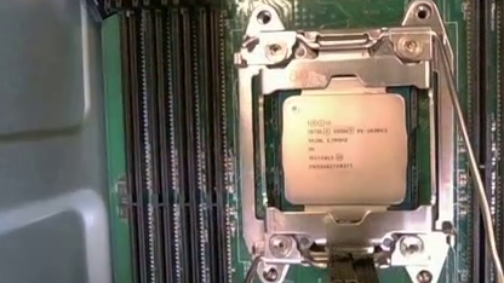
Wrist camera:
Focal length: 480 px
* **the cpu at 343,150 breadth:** 4.4 centimetres
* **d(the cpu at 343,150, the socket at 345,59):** 3.1 centimetres
